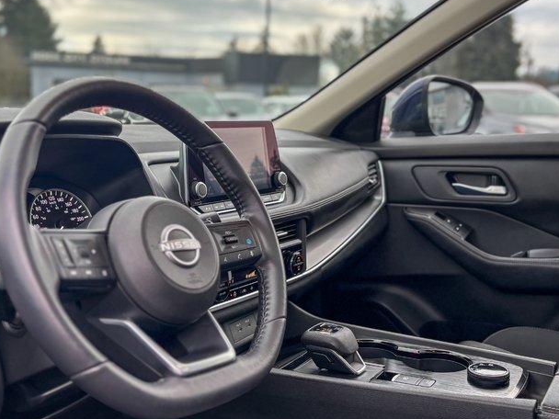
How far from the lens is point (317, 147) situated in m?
2.71

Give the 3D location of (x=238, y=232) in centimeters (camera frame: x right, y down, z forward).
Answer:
(-8, 5, 146)

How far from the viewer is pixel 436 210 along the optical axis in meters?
2.86

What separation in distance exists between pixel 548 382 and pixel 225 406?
766 mm

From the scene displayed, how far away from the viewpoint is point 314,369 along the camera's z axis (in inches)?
74.7

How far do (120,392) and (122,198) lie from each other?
756 mm

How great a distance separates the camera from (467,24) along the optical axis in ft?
8.52

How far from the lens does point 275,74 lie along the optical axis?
16.1ft

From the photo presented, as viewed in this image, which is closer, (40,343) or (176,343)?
(40,343)

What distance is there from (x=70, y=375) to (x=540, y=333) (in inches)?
66.9

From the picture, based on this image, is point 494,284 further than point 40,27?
No

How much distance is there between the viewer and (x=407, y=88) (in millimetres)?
2900

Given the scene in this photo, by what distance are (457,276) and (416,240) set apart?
20cm

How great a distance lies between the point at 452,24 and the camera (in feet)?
8.53

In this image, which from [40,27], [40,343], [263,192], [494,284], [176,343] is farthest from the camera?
[40,27]

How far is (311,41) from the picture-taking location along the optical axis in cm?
750

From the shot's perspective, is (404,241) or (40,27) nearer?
(404,241)

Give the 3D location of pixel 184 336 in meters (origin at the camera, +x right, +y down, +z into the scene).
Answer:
(-0.17, 0.22, 1.29)

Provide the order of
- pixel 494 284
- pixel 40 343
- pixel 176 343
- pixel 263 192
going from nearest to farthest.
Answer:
1. pixel 40 343
2. pixel 176 343
3. pixel 263 192
4. pixel 494 284

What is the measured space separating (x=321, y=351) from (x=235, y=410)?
258 millimetres

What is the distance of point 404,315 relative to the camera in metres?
2.77

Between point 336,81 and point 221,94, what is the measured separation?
1.77m

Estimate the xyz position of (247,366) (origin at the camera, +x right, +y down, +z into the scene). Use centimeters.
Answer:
(-5, 27, 127)
